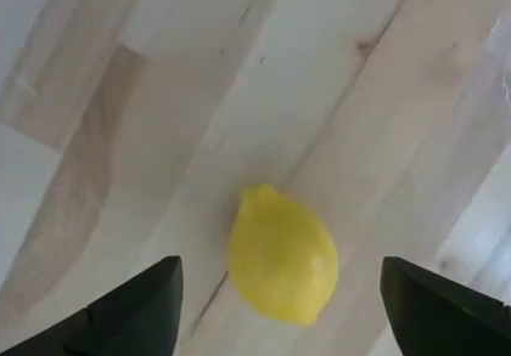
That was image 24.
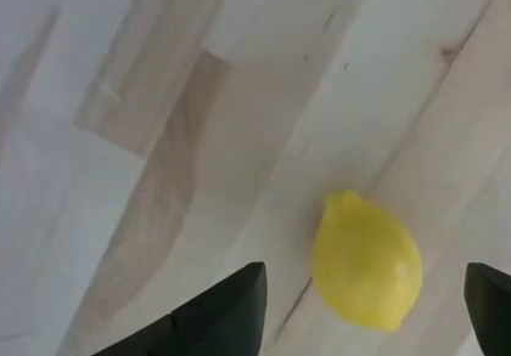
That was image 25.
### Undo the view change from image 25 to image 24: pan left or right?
Left

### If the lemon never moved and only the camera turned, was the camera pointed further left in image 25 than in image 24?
Yes

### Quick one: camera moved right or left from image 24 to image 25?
Left

